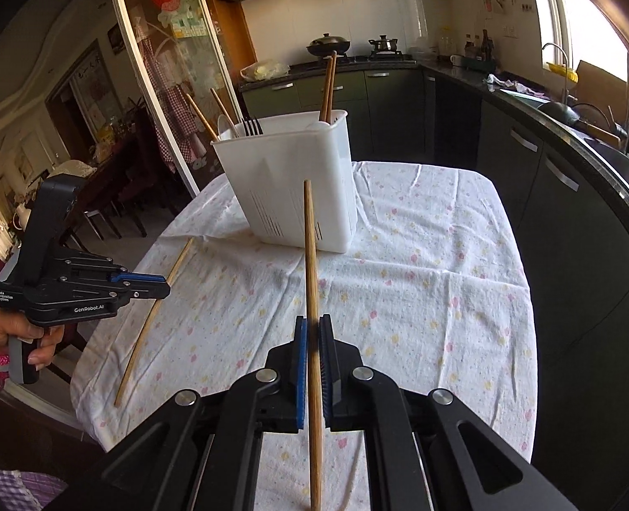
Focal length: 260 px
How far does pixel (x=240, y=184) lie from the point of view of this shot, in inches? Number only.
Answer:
11.1
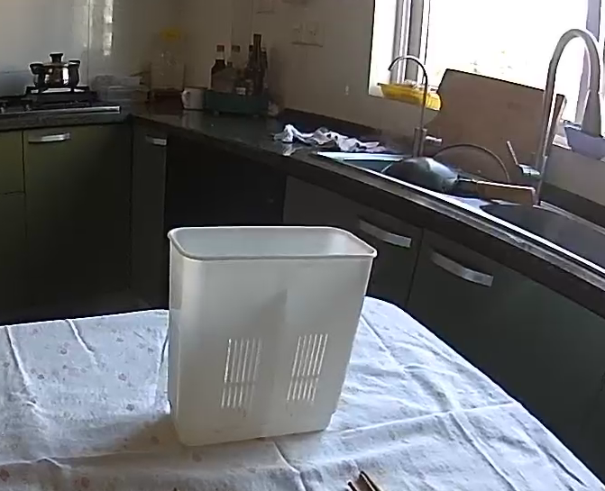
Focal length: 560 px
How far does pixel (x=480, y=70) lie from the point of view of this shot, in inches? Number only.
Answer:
63.5
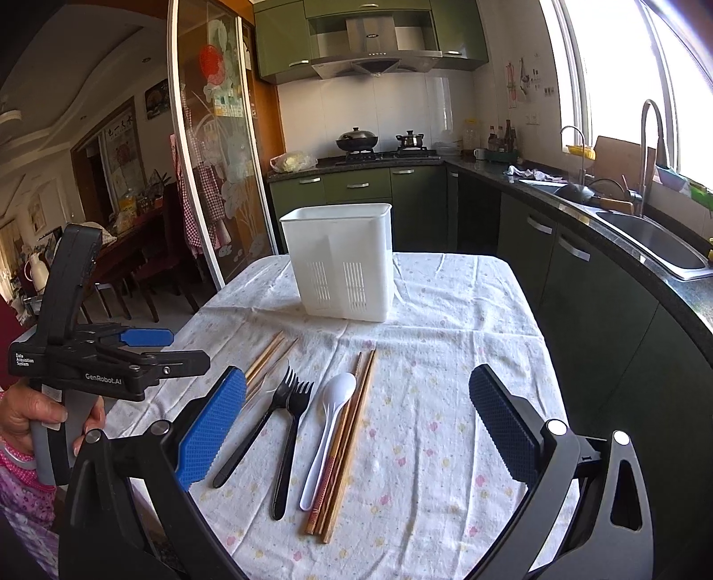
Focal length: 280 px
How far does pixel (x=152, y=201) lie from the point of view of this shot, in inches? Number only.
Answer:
71.7
